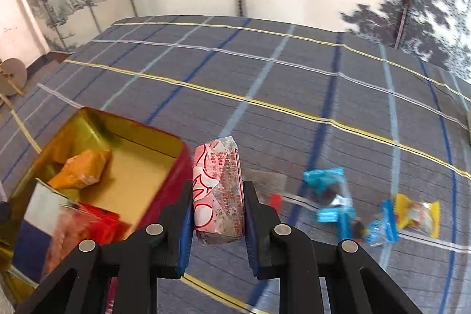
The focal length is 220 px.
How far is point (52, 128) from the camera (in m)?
0.32
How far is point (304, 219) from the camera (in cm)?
18.0
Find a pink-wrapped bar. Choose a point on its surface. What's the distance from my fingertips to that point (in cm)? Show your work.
Where the fingertips would meet: pixel (218, 190), depth ≈ 12.9 cm
Pink-wrapped bar: pixel (216, 191), depth ≈ 9.9 cm
Forward = object depth - fingertip depth = 9.9 - 12.9 = -3.0 cm
Right of the fingertips ≈ -0.1 cm
Down from the fingertips ≈ -0.8 cm
Distance = √(forward² + right² + down²) = √((-3.0)² + (-0.1)² + (-0.8)²) = 3.1 cm
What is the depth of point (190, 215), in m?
0.09
